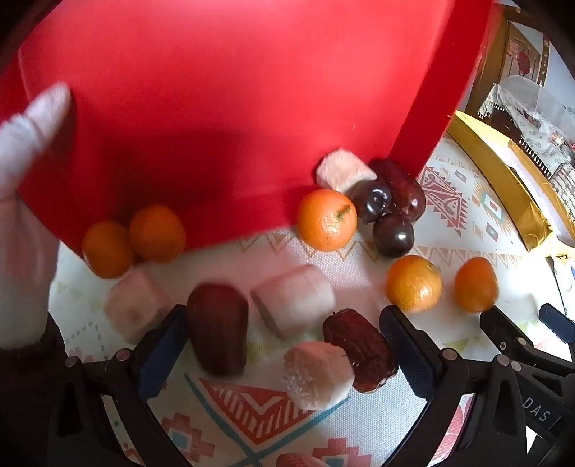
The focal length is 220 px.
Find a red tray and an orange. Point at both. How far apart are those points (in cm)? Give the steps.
Red tray: pixel (378, 80), depth ≈ 11.2 cm
Orange: pixel (326, 213), depth ≈ 12.3 cm
Offset in the image plane ≈ 10.3 cm
Depth offset = 12.3 - 11.2 = 1.1 cm
Straight-line distance = √(offset in the image plane² + depth offset²) = √(10.3² + 1.1²) = 10.4 cm
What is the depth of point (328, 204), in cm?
12.3
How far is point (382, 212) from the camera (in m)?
0.14
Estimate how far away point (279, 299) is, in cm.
9.3
